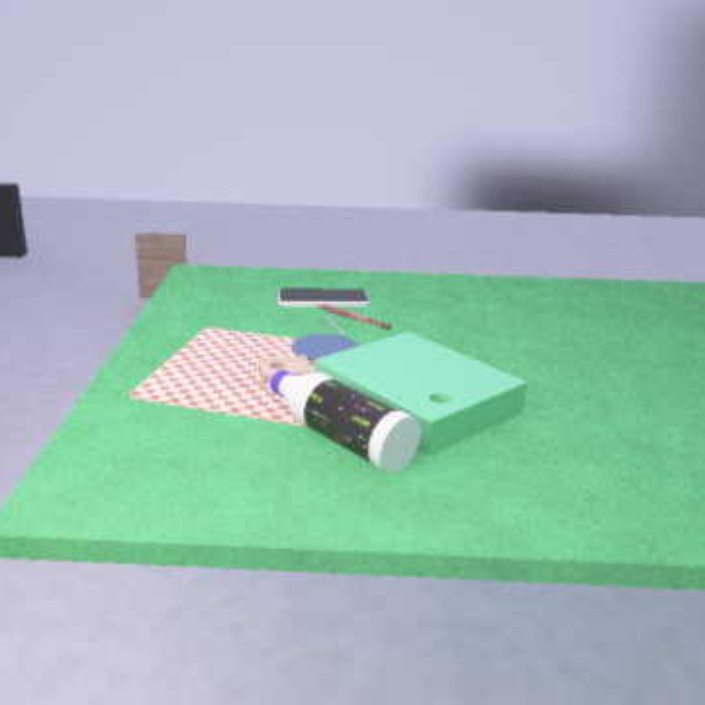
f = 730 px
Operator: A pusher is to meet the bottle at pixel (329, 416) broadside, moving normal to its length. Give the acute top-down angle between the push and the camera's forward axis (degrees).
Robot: about 45 degrees
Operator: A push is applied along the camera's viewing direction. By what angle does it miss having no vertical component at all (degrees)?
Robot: about 23 degrees
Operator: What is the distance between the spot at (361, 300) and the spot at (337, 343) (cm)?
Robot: about 18.3 cm
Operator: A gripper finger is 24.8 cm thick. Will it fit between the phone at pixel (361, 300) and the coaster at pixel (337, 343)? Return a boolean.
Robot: false
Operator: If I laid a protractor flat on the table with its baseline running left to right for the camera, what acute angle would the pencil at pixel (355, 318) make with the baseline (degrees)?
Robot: about 37 degrees
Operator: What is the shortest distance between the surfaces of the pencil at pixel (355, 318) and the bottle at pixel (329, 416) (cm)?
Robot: about 27.6 cm
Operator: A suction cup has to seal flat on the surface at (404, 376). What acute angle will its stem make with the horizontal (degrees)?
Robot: about 90 degrees
